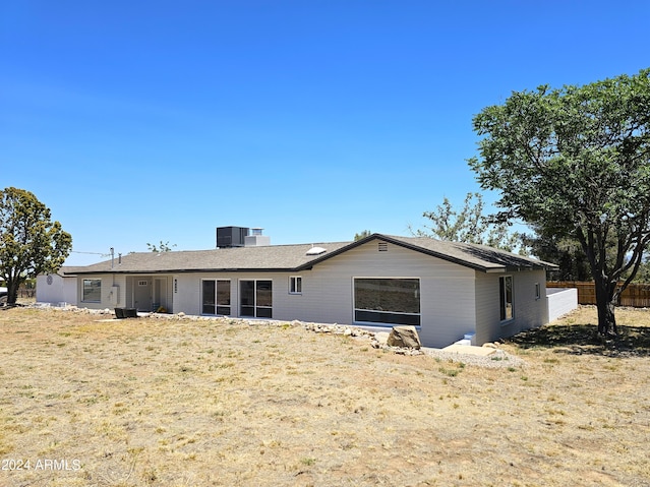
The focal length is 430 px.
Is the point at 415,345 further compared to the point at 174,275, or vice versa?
the point at 174,275

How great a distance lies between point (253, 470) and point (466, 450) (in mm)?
2839

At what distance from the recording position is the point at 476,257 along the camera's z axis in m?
16.2

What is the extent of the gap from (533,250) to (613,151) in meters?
30.3

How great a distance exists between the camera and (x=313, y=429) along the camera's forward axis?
6582 mm

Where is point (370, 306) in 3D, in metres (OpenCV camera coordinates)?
(1.88, 2.59, 17.48)

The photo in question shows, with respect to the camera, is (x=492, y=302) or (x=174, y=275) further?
(x=174, y=275)

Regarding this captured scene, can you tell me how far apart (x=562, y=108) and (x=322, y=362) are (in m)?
12.4

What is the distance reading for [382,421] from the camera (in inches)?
274

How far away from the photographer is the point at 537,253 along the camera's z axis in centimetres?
4163

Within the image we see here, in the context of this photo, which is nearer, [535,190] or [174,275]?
[535,190]

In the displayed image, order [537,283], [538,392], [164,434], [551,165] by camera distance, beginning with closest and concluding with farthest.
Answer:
[164,434] < [538,392] < [551,165] < [537,283]

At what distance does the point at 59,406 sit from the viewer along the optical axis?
770cm

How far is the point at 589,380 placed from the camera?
10.2 metres

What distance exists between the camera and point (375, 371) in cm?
1036

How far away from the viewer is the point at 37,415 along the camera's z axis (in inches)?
282

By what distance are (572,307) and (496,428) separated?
87.9 feet

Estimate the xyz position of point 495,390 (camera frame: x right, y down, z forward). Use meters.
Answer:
(3.64, 3.14, 9.07)

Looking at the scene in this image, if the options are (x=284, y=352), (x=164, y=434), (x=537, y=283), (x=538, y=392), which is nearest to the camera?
(x=164, y=434)

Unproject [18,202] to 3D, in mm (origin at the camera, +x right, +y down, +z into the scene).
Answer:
(-23543, -3124, 32811)

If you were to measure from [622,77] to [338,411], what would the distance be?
15.7 m

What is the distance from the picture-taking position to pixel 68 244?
116 ft

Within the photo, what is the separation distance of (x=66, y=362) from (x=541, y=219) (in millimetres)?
16797
